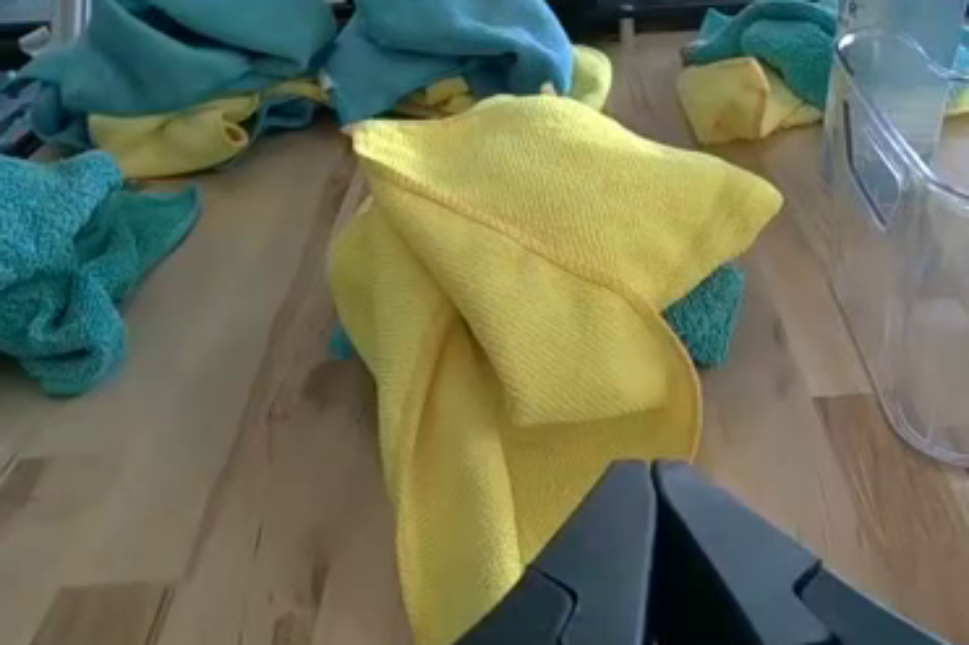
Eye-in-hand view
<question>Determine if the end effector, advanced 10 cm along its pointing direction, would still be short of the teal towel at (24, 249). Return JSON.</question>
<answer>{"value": true}</answer>
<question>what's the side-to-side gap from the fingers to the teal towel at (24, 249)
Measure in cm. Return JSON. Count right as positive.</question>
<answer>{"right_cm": -24.1}</answer>
